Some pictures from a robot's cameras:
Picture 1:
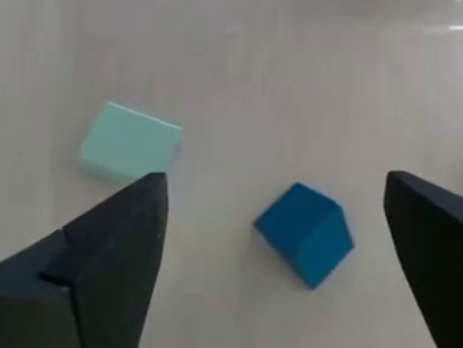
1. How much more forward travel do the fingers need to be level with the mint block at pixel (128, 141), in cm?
8.4
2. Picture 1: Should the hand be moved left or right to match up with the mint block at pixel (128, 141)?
left
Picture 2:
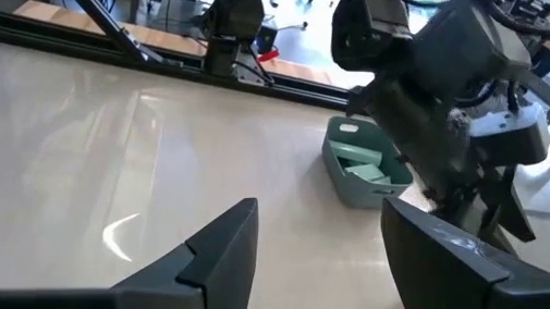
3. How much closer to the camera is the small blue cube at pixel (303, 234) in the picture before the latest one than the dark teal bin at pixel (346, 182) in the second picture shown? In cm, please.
29.1
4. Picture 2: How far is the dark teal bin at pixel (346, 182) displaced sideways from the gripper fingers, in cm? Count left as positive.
-5.9
